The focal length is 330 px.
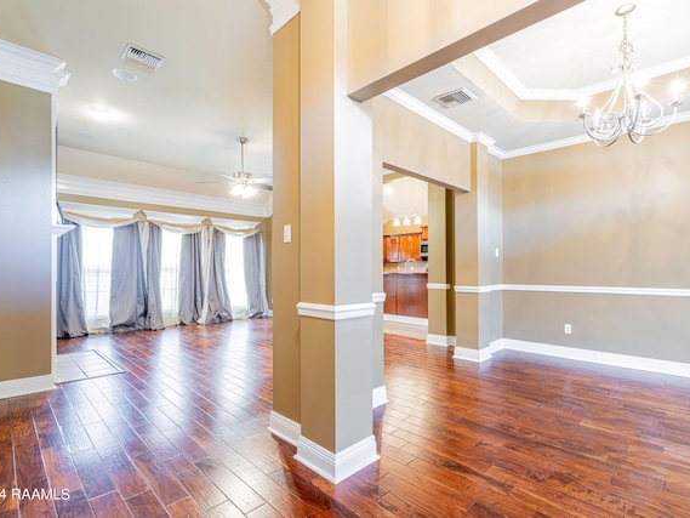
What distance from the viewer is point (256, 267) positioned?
8101 millimetres

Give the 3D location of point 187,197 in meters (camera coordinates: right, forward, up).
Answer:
(-3.32, 7.07, 1.30)

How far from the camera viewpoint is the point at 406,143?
339cm

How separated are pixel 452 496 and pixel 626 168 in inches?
167

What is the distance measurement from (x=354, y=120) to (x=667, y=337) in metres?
4.20

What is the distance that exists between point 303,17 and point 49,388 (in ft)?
12.7

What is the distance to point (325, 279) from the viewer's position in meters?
1.88

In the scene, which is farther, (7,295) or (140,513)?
(7,295)

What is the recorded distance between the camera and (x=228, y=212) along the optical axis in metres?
7.79

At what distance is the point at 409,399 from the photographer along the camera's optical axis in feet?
9.62

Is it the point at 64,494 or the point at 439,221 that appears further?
the point at 439,221

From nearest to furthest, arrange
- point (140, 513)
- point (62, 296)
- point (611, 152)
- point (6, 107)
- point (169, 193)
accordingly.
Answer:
point (140, 513) → point (6, 107) → point (611, 152) → point (62, 296) → point (169, 193)

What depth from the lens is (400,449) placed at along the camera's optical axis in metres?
2.11

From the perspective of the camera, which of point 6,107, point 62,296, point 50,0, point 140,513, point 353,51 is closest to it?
point 140,513

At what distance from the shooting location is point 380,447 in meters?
2.15

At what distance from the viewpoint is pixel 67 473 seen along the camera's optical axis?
1867mm

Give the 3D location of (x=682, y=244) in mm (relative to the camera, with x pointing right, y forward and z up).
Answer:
(3650, 3531, 156)

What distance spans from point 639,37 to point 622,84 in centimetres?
37

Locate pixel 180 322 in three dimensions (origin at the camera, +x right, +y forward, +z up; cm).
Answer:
(-342, 695, -131)

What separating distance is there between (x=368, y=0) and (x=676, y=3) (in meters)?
2.36

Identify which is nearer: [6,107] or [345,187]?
[345,187]

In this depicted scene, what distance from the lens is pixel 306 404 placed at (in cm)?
198

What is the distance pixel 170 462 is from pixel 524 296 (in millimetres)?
4494
